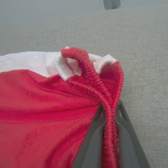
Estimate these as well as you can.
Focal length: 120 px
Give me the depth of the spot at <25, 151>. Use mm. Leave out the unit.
109

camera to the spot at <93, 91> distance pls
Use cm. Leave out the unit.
10.2

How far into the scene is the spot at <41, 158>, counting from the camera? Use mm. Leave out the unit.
101

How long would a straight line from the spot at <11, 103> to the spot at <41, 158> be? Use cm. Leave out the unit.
7.2

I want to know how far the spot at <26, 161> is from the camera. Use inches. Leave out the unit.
4.1

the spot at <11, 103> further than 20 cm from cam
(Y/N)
N.

